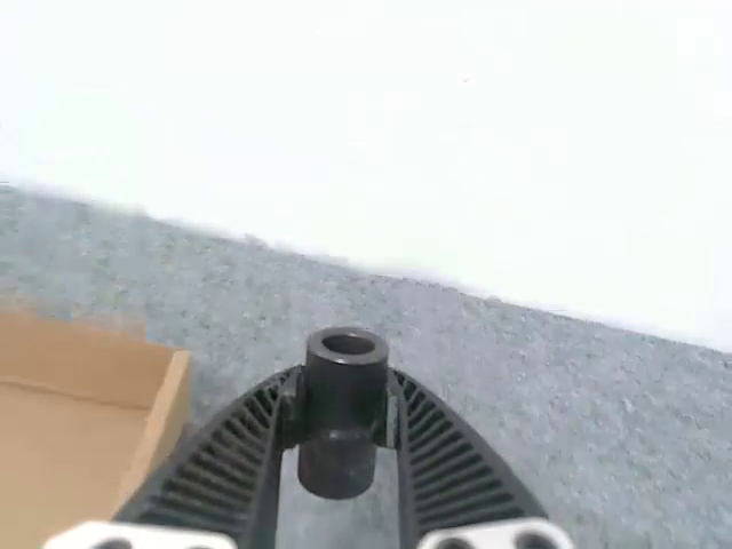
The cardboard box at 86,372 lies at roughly 0.212 meters from the camera.
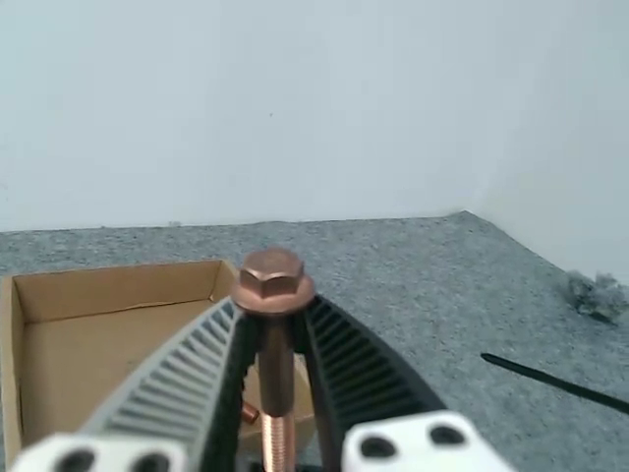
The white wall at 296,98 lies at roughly 0.582 meters from the camera.
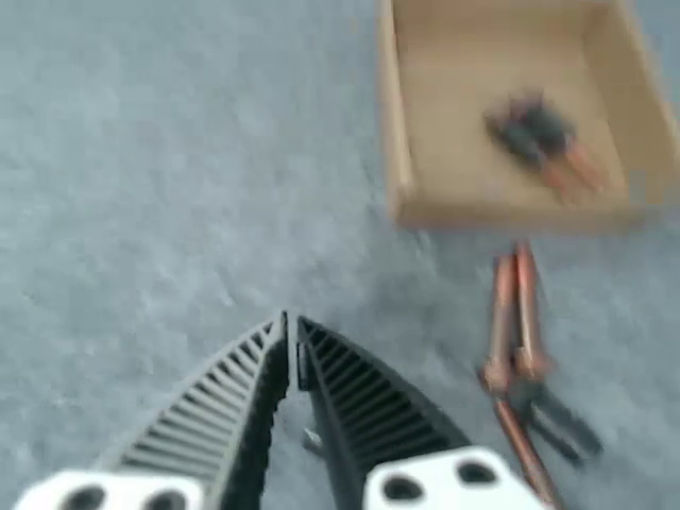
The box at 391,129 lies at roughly 0.241 meters from the camera.
